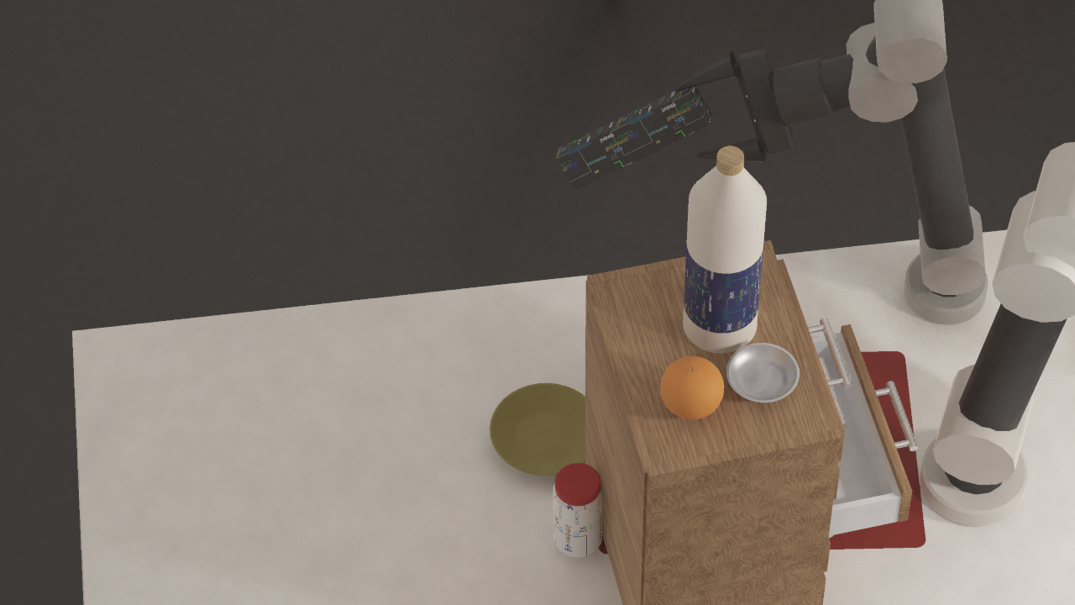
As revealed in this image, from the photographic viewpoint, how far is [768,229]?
202.33 inches

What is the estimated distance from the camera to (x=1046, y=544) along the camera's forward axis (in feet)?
12.63

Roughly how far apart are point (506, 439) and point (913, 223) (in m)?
1.42

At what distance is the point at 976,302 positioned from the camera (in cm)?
404.2

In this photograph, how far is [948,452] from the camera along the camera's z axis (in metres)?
3.77

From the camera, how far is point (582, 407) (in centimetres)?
396.6

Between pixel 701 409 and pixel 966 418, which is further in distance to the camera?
pixel 966 418

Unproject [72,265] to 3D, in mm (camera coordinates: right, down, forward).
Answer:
(-797, -63, 5109)

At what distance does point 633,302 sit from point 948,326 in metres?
0.67

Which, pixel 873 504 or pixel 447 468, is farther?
pixel 447 468

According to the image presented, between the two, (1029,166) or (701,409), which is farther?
(1029,166)

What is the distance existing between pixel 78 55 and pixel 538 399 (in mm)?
1743

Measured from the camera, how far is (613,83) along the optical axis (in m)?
5.34

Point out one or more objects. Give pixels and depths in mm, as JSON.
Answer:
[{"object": "bottle", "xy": [724, 255], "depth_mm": 3363}, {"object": "jar", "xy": [578, 510], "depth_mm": 3749}]

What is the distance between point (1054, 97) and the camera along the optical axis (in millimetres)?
5312

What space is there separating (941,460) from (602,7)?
186.3 centimetres

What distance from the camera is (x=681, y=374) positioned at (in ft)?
11.20

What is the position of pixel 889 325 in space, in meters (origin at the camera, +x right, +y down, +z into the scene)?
(0.480, 0.031, 4.061)
